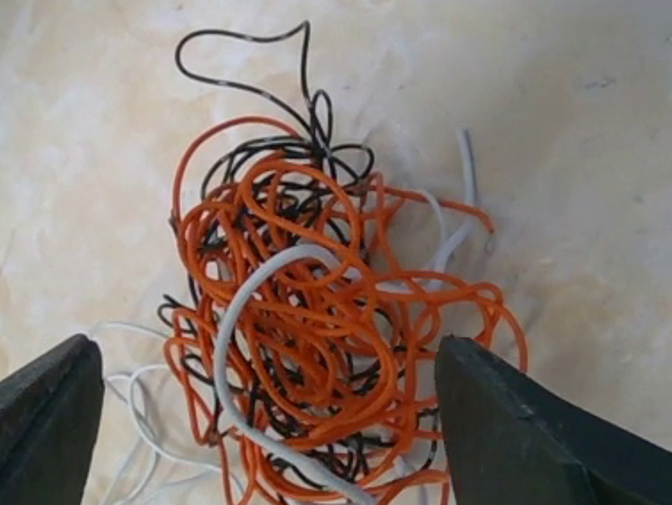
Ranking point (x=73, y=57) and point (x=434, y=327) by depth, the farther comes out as point (x=73, y=57).
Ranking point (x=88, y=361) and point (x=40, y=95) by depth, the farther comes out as point (x=40, y=95).
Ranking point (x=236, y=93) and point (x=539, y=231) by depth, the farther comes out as point (x=236, y=93).
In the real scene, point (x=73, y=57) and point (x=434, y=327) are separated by 19.2cm, point to point.
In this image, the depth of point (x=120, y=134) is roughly 28.5cm.
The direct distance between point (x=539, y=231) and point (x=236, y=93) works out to 11.4cm.
